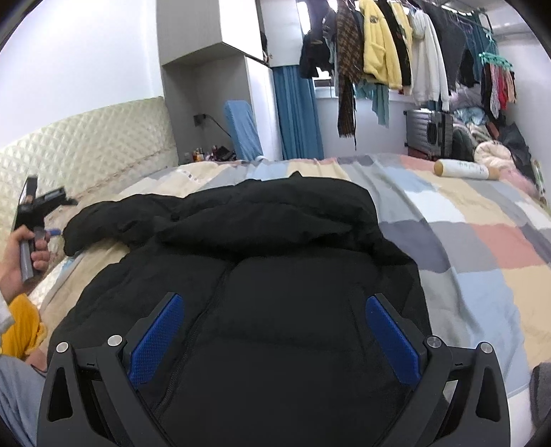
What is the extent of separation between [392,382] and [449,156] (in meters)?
2.039

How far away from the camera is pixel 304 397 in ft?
0.454

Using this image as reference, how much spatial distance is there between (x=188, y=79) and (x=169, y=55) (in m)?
0.316

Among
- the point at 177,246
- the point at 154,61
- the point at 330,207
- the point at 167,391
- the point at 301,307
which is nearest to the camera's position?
the point at 167,391

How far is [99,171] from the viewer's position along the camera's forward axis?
2.309ft

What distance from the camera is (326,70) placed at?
1.490 metres

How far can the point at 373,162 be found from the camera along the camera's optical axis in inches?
31.42

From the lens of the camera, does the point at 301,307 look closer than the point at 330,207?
Yes

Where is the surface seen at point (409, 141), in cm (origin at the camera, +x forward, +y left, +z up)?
(186.2, -139.5, 86.2)

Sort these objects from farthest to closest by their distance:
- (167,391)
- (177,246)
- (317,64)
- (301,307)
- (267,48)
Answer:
(267,48)
(317,64)
(177,246)
(301,307)
(167,391)

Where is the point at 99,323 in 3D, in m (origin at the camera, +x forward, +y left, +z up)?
(0.209, 0.247, -0.138)

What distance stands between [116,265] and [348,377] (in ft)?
1.439

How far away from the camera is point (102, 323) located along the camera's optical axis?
0.209 meters

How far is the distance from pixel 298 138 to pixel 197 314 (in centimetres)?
213.0

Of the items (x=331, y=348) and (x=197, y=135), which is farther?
(x=197, y=135)

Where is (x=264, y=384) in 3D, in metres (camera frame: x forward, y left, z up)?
(0.152, 0.009, -0.139)

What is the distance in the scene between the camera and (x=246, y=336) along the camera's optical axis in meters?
0.202

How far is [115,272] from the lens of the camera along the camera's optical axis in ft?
1.081

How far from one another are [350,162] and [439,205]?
1.452ft

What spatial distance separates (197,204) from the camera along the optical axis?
0.406 m

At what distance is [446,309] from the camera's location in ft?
0.724

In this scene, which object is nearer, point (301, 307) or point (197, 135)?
point (301, 307)

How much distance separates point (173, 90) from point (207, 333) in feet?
4.911
